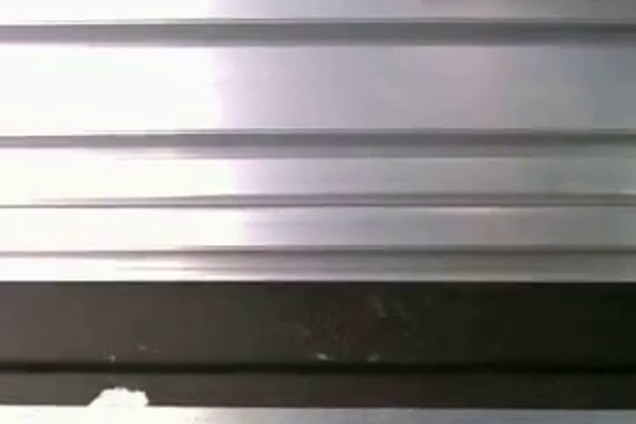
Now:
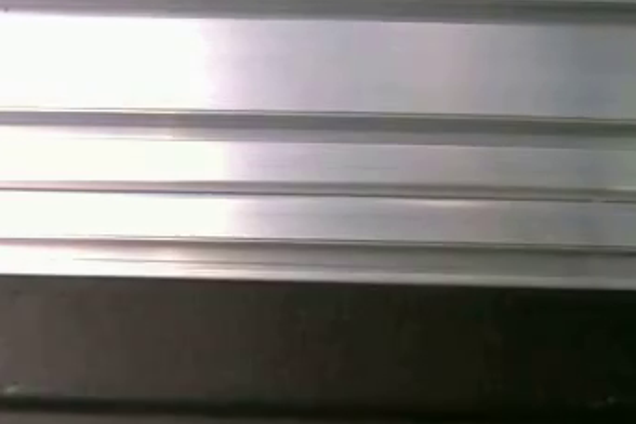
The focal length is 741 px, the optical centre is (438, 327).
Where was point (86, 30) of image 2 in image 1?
[166, 60]
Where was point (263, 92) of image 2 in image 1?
[322, 112]
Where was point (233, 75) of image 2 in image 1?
[296, 97]
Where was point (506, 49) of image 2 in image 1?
[550, 68]
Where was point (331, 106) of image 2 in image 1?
[392, 124]
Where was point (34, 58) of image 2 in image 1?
[119, 86]
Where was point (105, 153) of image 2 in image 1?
[186, 171]
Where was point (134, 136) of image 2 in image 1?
[212, 155]
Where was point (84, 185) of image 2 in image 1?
[168, 201]
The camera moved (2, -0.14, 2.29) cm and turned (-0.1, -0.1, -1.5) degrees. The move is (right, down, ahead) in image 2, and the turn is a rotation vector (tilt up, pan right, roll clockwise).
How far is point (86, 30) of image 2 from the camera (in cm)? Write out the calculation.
In image 1: (166, 60)
Lens distortion: small
Corrected for the turn = (166, 60) rotated by (0.1, 0.1, 1.5) degrees = (174, 52)
Disparity in x = 174 - 86 = 88 px
Pixels from centre = 174 - 438 = -264 px
Depth = (focal length * move right - pixels from centre * move ahead) / disparity = (741 * 2 - (-264) * 2.29) / 88 = (1482 - (-604.56)) / 88 = 2086.56 / 88 = 23.7 cm
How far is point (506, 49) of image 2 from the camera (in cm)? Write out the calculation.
In image 1: (550, 68)
Lens distortion: small
Corrected for the turn = (550, 68) rotated by (0.1, 0.1, 1.5) degrees = (558, 70)
Disparity in x = 558 - 506 = 52 px
Pixels from centre = 558 - 438 = 120 px
Depth = (focal length * move right - pixels from centre * move ahead) / disparity = (741 * 2 - 120 * 2.29) / 52 = (1482 - 274.8) / 52 = 1207.2 / 52 = 23.2 cm
